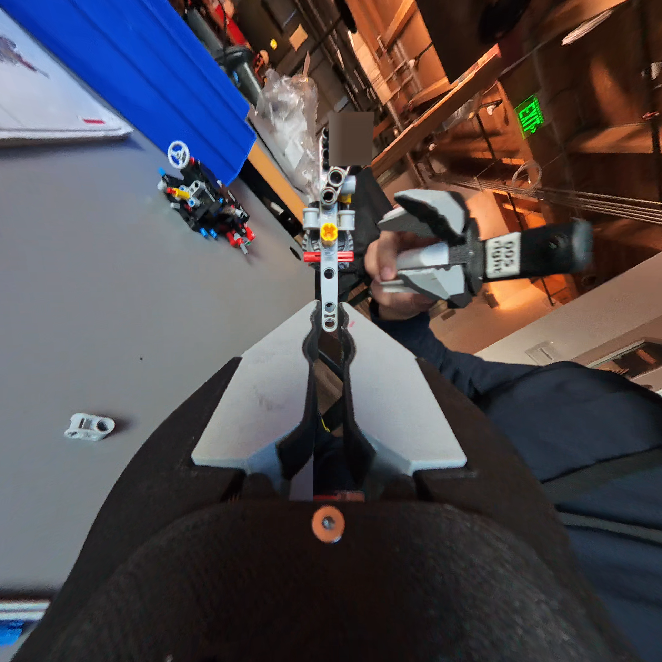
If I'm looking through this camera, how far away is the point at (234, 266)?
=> 0.327 meters
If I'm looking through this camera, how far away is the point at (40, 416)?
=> 0.115 meters
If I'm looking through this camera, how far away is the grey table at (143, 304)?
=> 0.190 meters
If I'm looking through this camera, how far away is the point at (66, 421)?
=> 0.121 meters
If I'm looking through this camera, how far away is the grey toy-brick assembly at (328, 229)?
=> 0.121 meters
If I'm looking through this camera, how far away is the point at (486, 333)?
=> 4.701 meters
